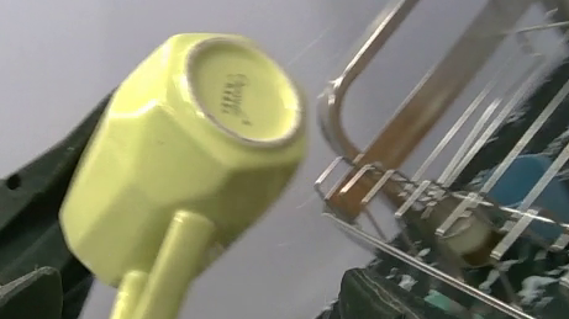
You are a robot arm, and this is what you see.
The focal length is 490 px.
Of the mug @ (x=198, y=143) and the chrome dish rack @ (x=560, y=0), the fingertips are closer to the mug.
